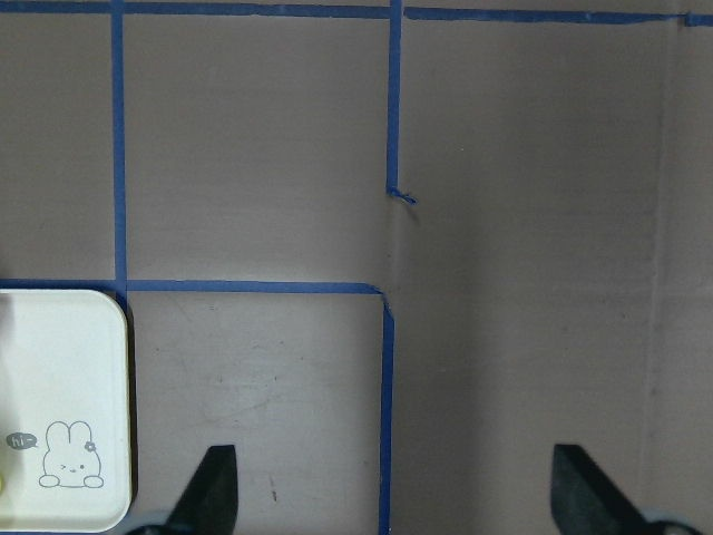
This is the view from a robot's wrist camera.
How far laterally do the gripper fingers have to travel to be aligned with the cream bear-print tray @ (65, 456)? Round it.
28 centimetres to the left to line up with the cream bear-print tray @ (65, 456).

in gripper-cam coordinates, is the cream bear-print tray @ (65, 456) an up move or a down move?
Down, in its own frame.

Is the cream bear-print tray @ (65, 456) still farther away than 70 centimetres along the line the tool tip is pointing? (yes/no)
No

